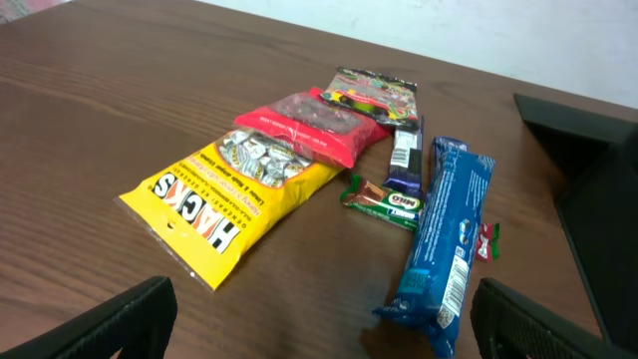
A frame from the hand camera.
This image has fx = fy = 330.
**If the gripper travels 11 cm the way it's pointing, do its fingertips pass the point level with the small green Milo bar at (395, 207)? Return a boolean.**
False

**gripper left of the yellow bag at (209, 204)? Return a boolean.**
False

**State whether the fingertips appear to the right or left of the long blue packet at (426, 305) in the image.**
left

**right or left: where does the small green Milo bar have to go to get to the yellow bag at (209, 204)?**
left

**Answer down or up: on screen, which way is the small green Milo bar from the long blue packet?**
up

